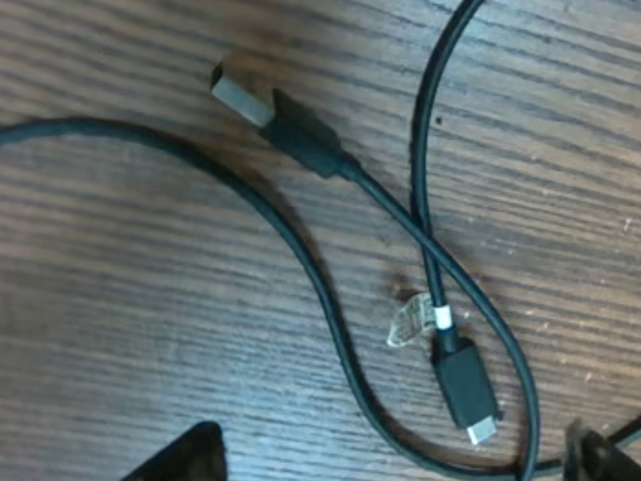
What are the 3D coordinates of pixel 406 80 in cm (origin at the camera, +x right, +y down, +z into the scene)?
(2.0, -3.7, 13.6)

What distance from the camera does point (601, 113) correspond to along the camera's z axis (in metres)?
0.138

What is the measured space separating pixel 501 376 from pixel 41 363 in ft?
0.386

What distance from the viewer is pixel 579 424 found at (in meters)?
0.164

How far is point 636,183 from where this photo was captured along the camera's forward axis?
0.143 metres

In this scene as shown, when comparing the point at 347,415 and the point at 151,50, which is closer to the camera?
the point at 151,50

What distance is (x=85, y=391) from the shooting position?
159mm

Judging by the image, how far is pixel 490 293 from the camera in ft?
0.497

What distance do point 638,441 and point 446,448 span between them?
5.8 cm

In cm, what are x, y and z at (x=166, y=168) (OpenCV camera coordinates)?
(-3.4, -1.6, 14.2)

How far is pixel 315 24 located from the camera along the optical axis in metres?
0.133

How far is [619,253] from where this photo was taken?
14.8 centimetres

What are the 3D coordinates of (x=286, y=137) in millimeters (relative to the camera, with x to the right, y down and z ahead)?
(-7, -22, 129)

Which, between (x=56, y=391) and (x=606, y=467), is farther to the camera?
(x=56, y=391)

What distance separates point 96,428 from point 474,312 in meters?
0.102

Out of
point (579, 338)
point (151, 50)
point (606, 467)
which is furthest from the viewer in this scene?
point (579, 338)

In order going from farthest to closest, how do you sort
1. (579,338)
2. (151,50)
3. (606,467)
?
(579,338) → (151,50) → (606,467)

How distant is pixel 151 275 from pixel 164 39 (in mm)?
54

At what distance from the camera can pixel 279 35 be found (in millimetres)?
133

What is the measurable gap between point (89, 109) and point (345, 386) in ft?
0.296

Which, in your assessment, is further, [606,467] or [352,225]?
[352,225]

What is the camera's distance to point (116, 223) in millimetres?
146

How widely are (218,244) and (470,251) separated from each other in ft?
0.203
